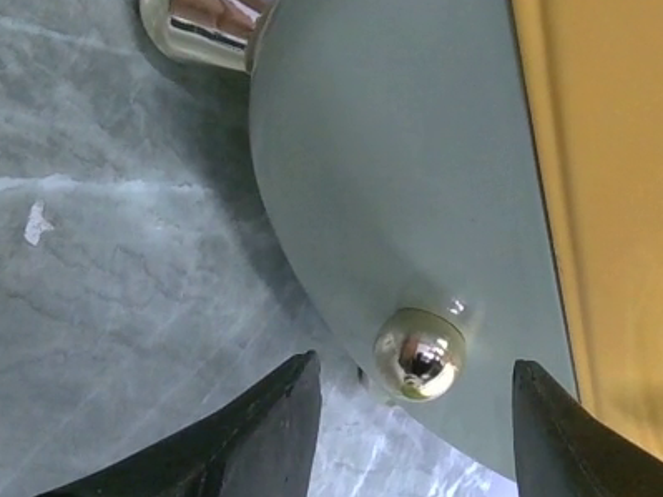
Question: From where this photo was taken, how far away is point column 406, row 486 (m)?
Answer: Approximately 0.321 metres.

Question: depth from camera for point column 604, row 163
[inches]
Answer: Roughly 4.3 inches from the viewpoint.

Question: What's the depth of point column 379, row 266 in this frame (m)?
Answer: About 0.170 metres.

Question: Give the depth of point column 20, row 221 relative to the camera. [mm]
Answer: The depth is 152 millimetres.

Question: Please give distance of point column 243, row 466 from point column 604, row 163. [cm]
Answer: It's about 6.9 centimetres.

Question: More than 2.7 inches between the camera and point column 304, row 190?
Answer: Yes.

